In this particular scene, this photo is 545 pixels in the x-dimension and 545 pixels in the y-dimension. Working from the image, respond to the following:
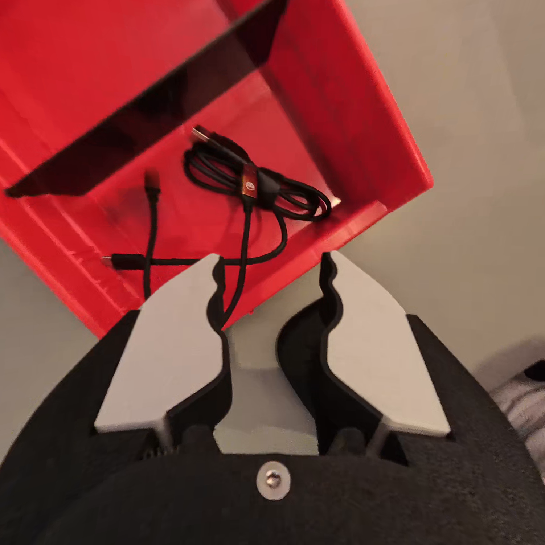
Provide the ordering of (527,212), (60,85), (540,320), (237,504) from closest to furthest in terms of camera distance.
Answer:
1. (237,504)
2. (60,85)
3. (527,212)
4. (540,320)

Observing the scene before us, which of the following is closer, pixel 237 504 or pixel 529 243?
pixel 237 504

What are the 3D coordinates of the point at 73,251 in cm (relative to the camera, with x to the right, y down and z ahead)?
(-12.7, -1.3, 18.9)

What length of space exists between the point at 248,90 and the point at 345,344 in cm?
24.1

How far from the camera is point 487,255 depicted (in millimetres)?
293

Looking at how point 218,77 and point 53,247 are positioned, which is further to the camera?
point 218,77

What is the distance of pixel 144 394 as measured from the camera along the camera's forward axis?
0.067m

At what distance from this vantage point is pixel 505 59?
10.12 inches

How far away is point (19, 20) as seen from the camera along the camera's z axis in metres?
0.221

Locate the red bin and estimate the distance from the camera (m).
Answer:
(362, 108), 0.179 m

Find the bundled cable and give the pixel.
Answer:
(257,187)

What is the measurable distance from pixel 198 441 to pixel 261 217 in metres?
0.225

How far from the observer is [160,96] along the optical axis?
180 millimetres

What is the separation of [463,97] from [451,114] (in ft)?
0.057

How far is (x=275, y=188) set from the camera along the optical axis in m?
0.240

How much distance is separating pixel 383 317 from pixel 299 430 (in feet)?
0.908

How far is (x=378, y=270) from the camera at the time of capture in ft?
0.943

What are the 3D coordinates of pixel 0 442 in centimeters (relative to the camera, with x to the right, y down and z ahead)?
(-26.7, 16.8, 28.9)

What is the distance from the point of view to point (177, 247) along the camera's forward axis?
0.264m
